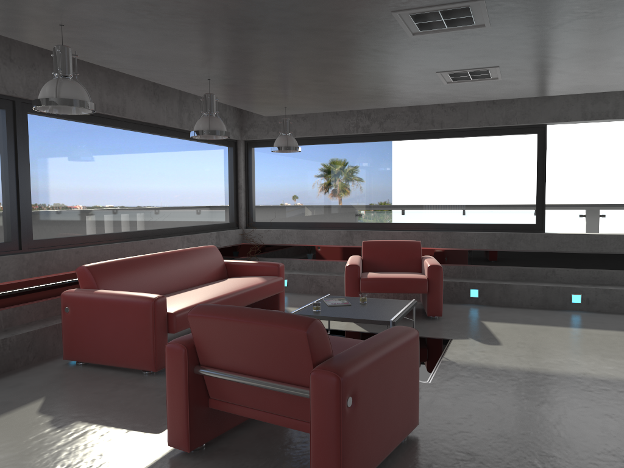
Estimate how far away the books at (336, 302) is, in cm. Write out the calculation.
Opposite edges: (324, 302), (350, 302)
Physical size ≈ 25.4 cm
Apparent size = 350 - 324 = 26 px
Focal length ≈ 540 px
Distance from the camera = focal length × physical size / apparent size = 540 × 25.4 / 26 = 527.5 cm
